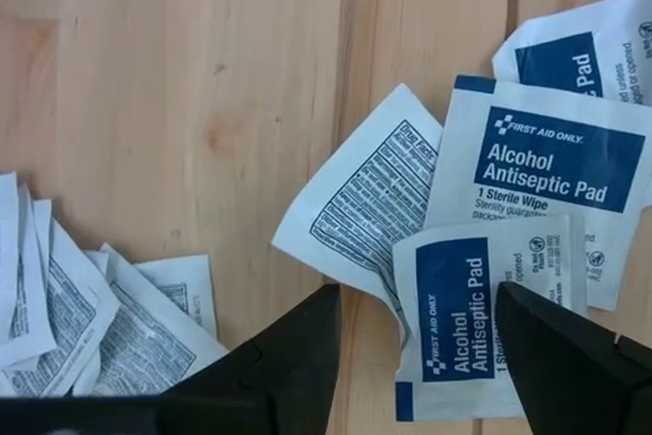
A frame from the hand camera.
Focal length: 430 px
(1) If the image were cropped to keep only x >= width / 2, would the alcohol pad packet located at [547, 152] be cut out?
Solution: no
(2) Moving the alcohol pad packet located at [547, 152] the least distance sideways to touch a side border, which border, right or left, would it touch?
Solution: right
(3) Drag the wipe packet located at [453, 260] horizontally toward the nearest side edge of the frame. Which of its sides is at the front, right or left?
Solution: right
